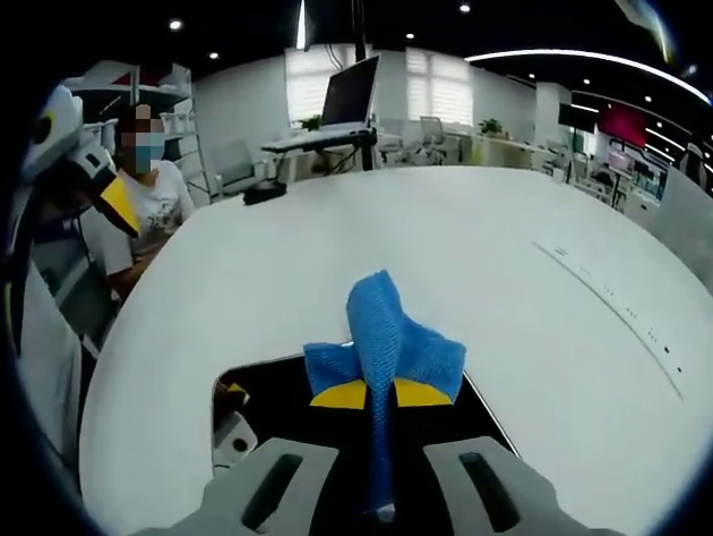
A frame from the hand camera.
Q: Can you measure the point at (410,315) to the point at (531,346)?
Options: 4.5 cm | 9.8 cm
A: 9.8 cm
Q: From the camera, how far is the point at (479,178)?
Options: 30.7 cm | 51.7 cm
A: 51.7 cm
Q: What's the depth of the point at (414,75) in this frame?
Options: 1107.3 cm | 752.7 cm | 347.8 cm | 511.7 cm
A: 347.8 cm
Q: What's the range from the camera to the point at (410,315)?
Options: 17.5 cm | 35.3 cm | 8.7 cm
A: 17.5 cm
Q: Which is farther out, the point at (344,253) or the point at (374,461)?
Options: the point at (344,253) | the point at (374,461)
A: the point at (344,253)
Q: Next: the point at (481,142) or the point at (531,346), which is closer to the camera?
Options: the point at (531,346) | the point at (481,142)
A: the point at (531,346)
